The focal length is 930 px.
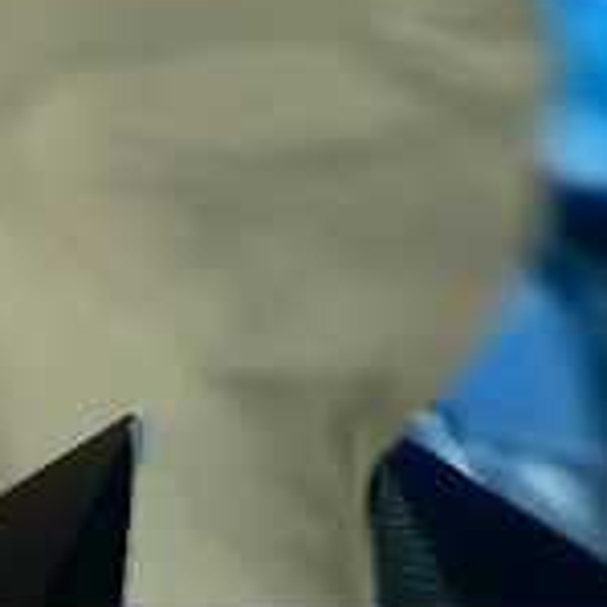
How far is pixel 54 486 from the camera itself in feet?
0.507

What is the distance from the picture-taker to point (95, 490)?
0.156 m

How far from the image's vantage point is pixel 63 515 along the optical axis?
145 mm

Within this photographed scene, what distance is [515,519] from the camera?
15.1 centimetres

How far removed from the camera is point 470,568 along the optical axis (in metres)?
0.138

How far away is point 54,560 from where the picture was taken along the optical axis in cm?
13.5

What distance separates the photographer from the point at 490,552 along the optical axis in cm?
13.9

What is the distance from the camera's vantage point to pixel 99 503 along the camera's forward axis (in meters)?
0.157

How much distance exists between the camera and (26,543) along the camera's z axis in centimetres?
13.4
